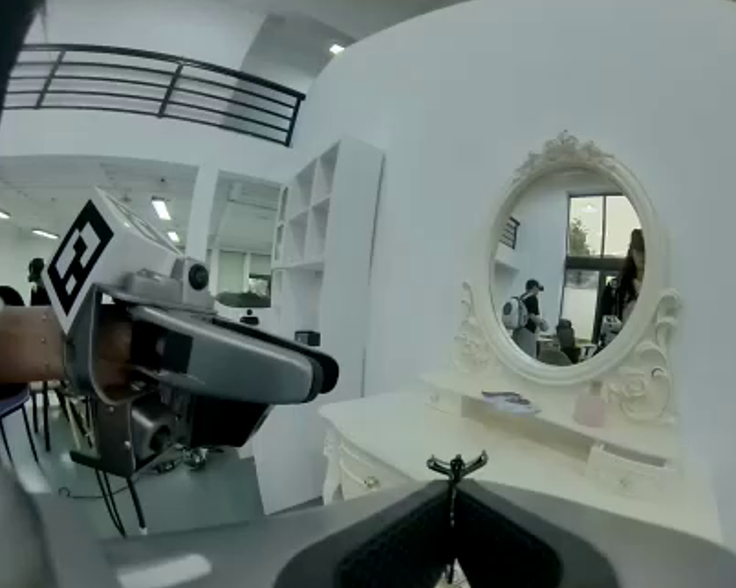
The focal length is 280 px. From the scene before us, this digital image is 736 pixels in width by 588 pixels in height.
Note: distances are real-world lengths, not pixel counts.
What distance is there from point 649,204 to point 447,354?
0.79 meters

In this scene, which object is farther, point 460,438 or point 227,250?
point 227,250

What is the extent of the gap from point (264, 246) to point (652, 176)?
423.7 cm

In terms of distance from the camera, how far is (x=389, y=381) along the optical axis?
1.29 m

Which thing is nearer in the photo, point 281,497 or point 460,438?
point 460,438

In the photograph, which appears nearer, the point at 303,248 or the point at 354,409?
the point at 354,409

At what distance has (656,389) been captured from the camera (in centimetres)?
36.5

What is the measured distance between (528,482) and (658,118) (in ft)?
3.08

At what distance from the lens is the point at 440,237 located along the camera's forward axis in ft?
3.51

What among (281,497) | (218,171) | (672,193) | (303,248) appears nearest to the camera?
(672,193)

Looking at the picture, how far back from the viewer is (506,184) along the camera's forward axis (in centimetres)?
76.6

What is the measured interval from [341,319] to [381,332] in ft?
0.69

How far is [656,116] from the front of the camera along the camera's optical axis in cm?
41.2

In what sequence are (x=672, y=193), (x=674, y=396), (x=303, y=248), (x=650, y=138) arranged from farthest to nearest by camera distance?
(x=303, y=248)
(x=650, y=138)
(x=672, y=193)
(x=674, y=396)

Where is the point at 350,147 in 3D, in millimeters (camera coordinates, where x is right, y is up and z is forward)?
(-115, 743, 1411)

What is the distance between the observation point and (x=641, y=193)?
439 mm

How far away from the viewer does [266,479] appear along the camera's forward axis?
3.905 ft

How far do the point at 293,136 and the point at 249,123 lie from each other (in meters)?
0.60

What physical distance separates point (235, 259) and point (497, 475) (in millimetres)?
4157

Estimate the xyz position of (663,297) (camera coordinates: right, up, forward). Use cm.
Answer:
(61.8, 2.3, 38.0)

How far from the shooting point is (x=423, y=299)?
1120 millimetres

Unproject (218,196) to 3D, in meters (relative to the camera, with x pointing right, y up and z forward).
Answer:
(-2.045, 1.323, 3.780)

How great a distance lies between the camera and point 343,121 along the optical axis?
2158 mm
